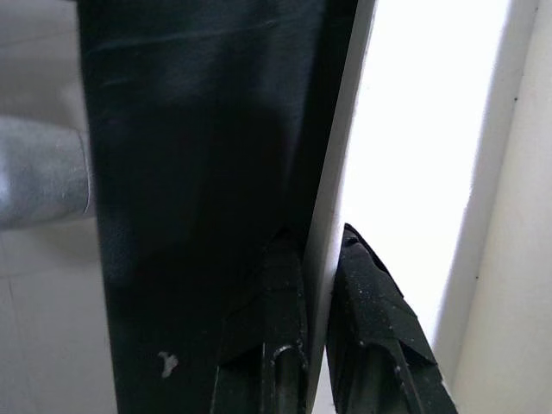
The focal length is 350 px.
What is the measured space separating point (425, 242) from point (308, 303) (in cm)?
8.0

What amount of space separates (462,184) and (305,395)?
112 millimetres

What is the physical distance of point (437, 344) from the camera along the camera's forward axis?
5.92 inches

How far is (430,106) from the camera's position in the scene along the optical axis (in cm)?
13.2

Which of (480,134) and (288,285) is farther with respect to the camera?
(480,134)

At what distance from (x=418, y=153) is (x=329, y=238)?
77 mm

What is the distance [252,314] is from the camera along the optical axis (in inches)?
2.55

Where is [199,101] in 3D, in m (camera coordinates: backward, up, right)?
(-0.111, 0.033, -0.025)

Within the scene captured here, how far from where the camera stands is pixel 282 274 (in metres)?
0.07

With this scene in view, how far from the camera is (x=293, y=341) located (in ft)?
0.20

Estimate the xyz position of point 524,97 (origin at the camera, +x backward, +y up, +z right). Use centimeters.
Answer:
(-14.3, 4.4, 10.2)

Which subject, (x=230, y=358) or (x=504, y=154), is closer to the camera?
(x=230, y=358)

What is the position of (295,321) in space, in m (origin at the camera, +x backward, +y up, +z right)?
(-0.063, -0.021, 0.003)

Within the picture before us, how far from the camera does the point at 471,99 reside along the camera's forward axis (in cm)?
13.7

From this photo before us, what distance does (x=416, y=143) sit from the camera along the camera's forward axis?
0.13m

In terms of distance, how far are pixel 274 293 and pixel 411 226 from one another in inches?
3.36

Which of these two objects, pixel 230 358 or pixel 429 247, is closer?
pixel 230 358

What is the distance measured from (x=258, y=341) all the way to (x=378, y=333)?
2.1 centimetres

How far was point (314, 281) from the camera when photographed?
76 millimetres

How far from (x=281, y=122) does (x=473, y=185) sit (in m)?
0.09

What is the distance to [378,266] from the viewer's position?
76 mm
